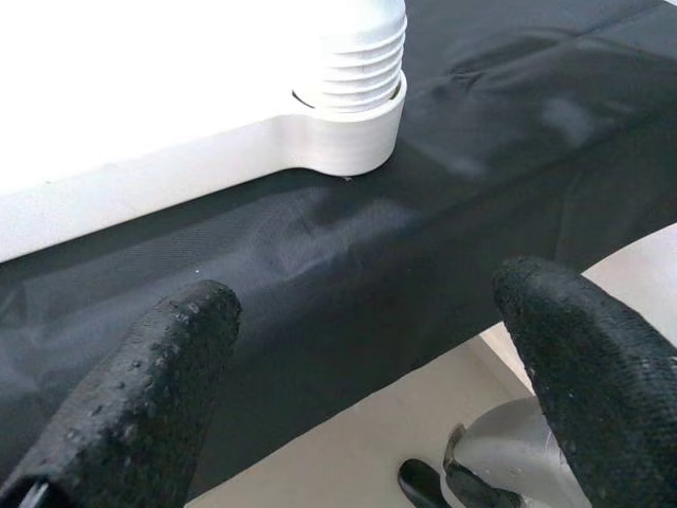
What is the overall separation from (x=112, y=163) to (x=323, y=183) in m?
0.108

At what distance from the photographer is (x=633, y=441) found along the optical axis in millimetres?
61

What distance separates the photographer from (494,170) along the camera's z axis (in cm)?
26.3

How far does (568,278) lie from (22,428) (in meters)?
0.226

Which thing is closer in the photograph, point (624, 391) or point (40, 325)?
point (624, 391)

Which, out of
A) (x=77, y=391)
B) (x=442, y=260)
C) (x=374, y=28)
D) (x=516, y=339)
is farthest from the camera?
(x=442, y=260)

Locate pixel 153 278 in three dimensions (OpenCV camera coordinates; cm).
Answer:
(-9.1, 1.3, 21.4)

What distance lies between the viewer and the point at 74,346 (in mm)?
197

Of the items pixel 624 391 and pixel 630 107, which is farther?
pixel 630 107

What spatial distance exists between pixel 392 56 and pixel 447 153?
0.085 meters

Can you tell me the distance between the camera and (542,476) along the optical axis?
357 millimetres

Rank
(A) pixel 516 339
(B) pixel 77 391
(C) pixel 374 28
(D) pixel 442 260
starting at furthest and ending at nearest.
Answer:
1. (D) pixel 442 260
2. (C) pixel 374 28
3. (A) pixel 516 339
4. (B) pixel 77 391

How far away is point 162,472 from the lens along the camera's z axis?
6.5 cm

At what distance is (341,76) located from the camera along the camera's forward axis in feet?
0.652

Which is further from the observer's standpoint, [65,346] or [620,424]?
[65,346]

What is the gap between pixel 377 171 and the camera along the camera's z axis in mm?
254

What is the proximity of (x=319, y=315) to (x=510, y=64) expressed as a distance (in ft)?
0.775

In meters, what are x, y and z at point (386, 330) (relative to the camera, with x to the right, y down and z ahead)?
(0.030, 0.049, 0.274)

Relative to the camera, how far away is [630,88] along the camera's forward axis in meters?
0.301

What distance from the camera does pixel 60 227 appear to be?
212 millimetres

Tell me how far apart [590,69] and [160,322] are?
353 mm

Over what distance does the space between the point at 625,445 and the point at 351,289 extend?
180 millimetres

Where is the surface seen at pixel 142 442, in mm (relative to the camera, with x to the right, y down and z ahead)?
(-28, 27, 61)
